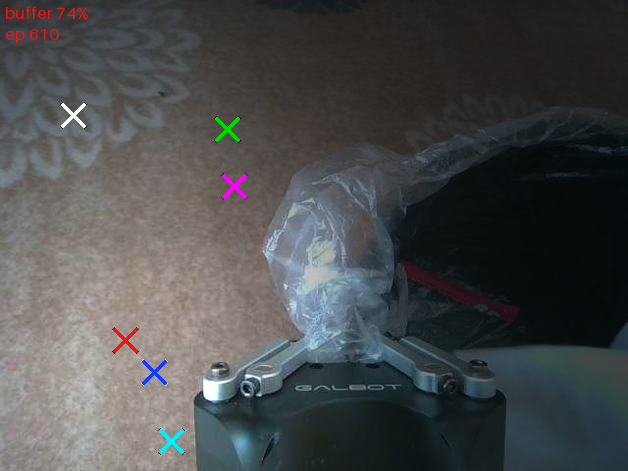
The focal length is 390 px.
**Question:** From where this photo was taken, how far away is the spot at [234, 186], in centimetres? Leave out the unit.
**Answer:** 49.5

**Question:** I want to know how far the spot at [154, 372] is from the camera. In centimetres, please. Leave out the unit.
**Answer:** 40.3

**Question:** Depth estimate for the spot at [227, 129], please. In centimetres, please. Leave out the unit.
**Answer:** 52.2

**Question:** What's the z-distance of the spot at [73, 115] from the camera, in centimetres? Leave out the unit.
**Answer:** 48.6

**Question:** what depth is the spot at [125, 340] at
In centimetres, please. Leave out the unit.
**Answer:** 40.8

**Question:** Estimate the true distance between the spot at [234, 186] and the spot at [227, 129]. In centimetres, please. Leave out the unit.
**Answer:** 8.8

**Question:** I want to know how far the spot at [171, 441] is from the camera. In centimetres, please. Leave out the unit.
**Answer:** 38.4

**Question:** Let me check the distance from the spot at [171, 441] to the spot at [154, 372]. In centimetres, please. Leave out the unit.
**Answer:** 7.0

